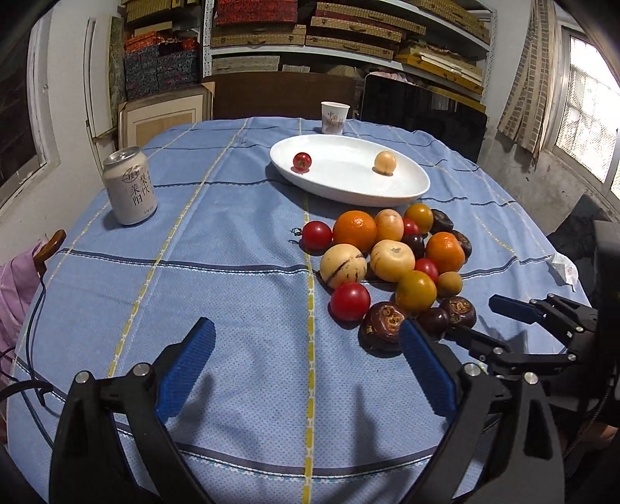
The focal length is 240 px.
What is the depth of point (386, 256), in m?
0.204
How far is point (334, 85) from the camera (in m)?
1.118
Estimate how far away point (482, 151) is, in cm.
135.6
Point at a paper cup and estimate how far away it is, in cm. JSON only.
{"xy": [334, 113], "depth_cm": 50.2}
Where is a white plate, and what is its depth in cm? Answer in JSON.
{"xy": [341, 174], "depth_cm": 36.5}
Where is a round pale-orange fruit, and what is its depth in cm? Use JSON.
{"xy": [444, 249], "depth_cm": 21.0}
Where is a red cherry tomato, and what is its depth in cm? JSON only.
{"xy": [315, 233], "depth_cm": 22.9}
